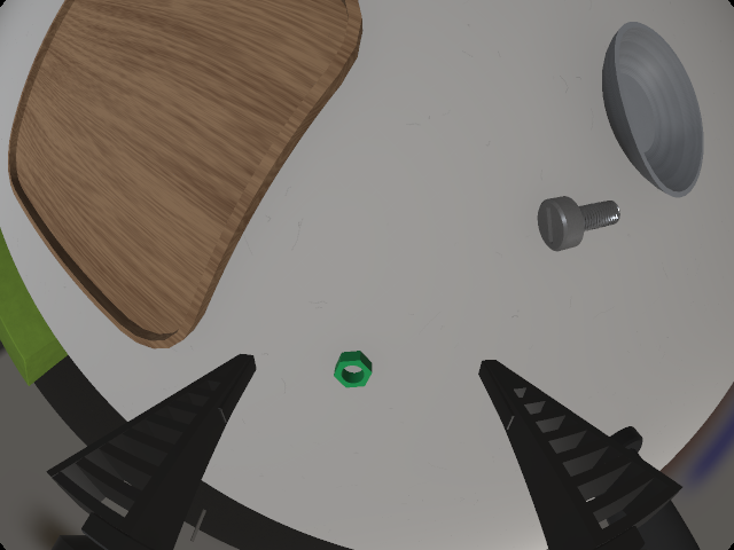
From the bolt @ [568, 220] to the nut @ [349, 376] it is 12.1 cm.
From where the picture was taken, point [210, 261] is about 10.8 cm away.
The z-distance from the camera to the bolt @ [568, 220] is 9.0 cm.
In camera coordinates, the nut @ [349, 376] has a depth of 13.4 cm.
Seen from the camera, point [165, 387] lies at a depth of 14.8 cm.
